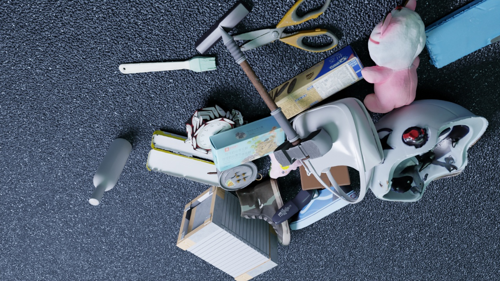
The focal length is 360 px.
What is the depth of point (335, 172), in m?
0.91
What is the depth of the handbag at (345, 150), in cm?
78.0
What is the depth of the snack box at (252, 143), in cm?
83.2
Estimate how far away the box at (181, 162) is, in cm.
92.8
